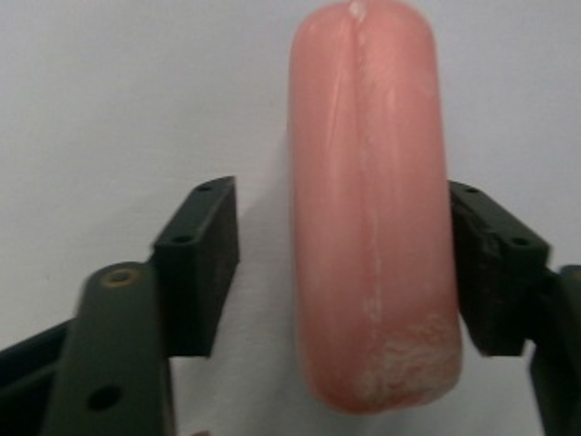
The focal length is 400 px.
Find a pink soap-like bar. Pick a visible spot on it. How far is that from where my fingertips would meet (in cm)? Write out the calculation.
Where the fingertips would meet: at (342, 244), depth ≈ 11.4 cm
Pink soap-like bar: at (380, 336), depth ≈ 6.6 cm
Forward = object depth - fingertip depth = 6.6 - 11.4 = -4.8 cm
Right of the fingertips ≈ 0.2 cm
Down from the fingertips ≈ 1.2 cm
Total distance = √(forward² + right² + down²) = √((-4.8)² + 0.2² + 1.2²) = 5.0 cm
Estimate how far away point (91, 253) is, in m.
0.117
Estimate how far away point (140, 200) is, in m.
0.120
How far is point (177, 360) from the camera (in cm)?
11.4
